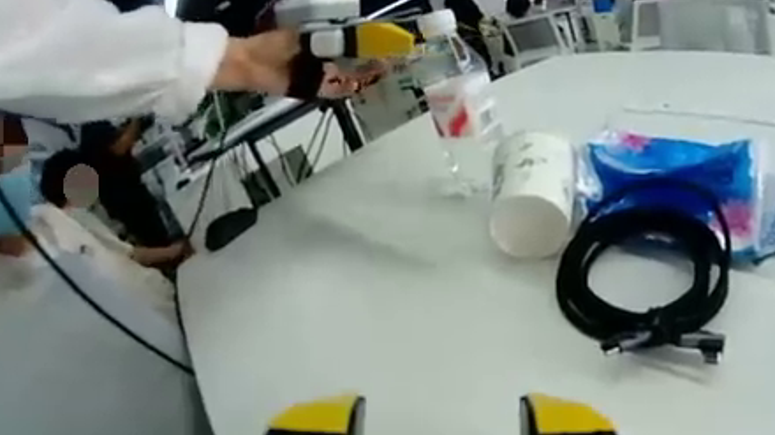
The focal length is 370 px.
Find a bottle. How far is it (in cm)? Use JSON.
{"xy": [451, 73], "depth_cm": 29.2}
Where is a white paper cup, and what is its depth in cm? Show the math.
Pixel: (534, 164)
Edge pixels: (493, 193), (572, 198)
Span in pixels = √((572 - 493)² + (198 - 193)²) = 79 px
Physical span ≈ 5.2 cm
Distance = focal length × physical span / span in pixels = 370 × 5.2 / 79 = 24.4 cm
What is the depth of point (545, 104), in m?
0.579
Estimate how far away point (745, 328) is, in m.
0.137
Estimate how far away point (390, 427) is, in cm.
16.8
